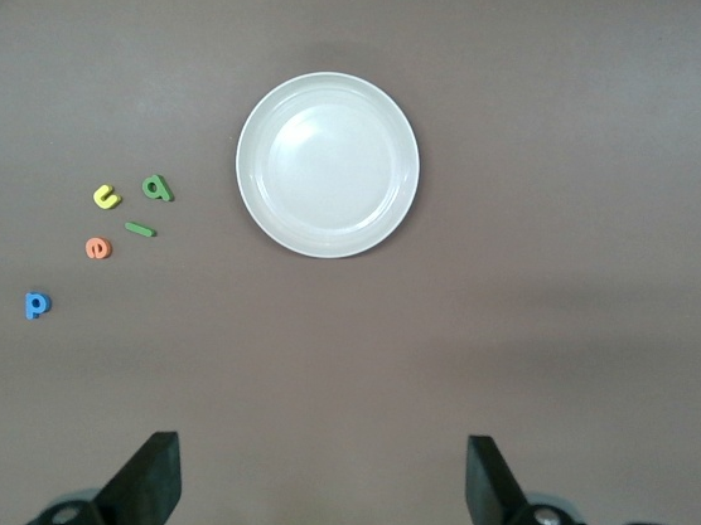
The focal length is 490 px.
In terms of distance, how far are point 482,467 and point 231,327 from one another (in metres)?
0.508

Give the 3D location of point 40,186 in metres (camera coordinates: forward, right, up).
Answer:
(0.577, -0.364, 0.089)

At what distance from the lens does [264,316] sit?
0.596 m

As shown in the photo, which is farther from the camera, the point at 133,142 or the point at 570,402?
the point at 570,402

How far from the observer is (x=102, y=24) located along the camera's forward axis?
0.539 metres

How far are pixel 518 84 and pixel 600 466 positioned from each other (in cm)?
48.6

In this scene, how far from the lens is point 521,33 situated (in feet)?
1.709

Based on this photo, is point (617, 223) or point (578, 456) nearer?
point (617, 223)

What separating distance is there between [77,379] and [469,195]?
0.540 meters

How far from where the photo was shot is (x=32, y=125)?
0.563 metres

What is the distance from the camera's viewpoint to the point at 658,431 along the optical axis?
1.975 feet

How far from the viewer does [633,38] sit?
516 mm

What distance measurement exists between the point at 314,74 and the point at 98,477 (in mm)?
587

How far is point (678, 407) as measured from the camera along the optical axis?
59.4 cm

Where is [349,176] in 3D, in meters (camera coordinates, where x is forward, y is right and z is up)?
(0.556, -0.001, 0.097)

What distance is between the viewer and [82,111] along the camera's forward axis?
55.8 centimetres

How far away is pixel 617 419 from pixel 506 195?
12.64 inches

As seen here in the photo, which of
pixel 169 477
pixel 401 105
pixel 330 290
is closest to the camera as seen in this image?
pixel 169 477

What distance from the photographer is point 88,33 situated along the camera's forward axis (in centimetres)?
54.1

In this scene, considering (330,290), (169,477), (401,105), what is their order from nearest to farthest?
(169,477), (401,105), (330,290)

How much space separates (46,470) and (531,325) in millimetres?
662

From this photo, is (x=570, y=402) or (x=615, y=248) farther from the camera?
(x=570, y=402)

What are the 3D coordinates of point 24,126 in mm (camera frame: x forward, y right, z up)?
(564, -374, 156)
